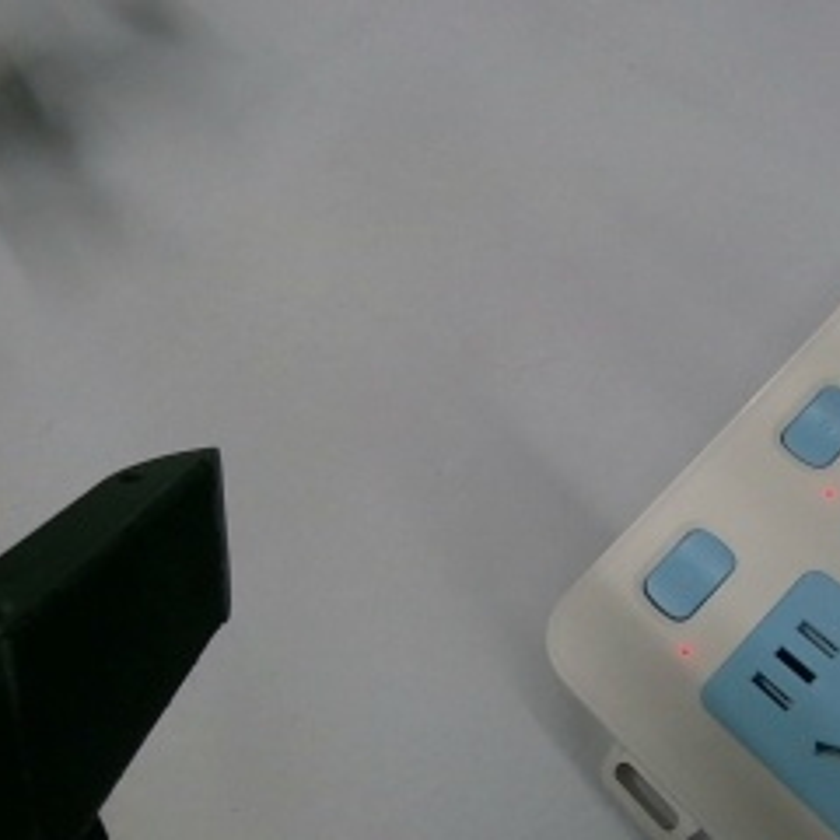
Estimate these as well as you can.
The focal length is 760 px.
The span of the rocker switch from edge to edge is 1.1 centimeters.
The longest visible dimension of the rocker switch is 1.8 centimeters.
The rocker switch appears at a camera distance of 14.8 centimeters.
The z-distance from the camera to the blue sockets is 13.2 centimeters.
